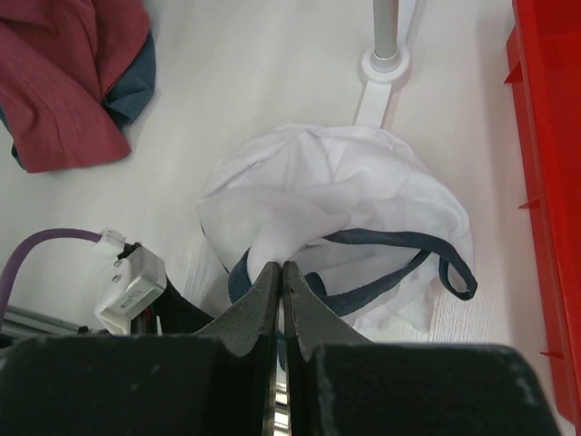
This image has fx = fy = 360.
<question>How far back from the lens is the point at column 381, row 165?
A: 34.0 cm B: 15.7 cm C: 23.1 cm</question>
<answer>A: 34.0 cm</answer>
<question>17 cm: is the point at column 373, row 119 farther than that from the camera?
A: No B: Yes</question>
<answer>B: Yes</answer>
<question>Find the real distance, not the image one, between the point at column 194, row 157 and the point at column 305, row 100.
A: 33.0 cm B: 16.0 cm C: 3.8 cm D: 7.7 cm</question>
<answer>B: 16.0 cm</answer>
